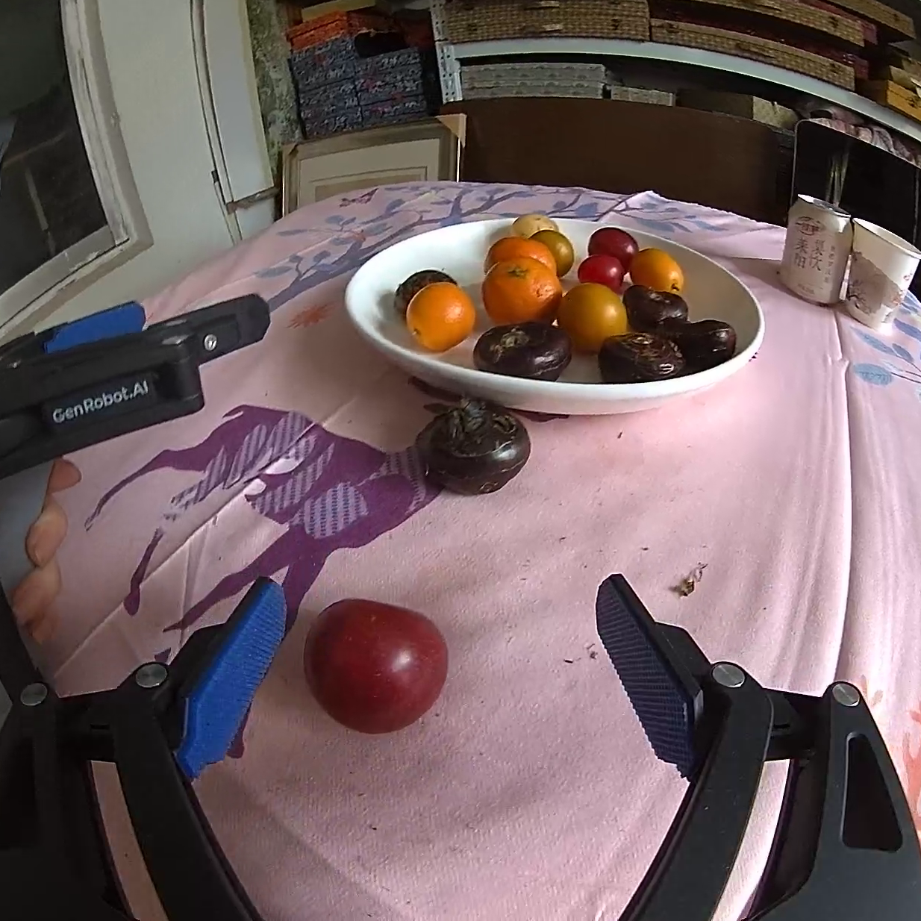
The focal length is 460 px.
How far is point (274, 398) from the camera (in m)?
0.26
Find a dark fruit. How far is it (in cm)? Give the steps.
Position in the image: (533, 349)
Endpoints: (476, 343), (571, 354)
Span in the image = sqrt((571 - 476)^2 + (354 - 343)^2) = 96 px
Physical span: about 4.6 cm
Distance from the camera = focal length * physical span / span in the image = 460 * 4.6 / 96 = 22.0 cm
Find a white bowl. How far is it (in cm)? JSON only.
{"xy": [458, 248], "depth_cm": 34.4}
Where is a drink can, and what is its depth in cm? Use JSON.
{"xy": [819, 275], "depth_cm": 27.2}
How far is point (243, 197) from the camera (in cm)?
125.3
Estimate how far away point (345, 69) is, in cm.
107.5
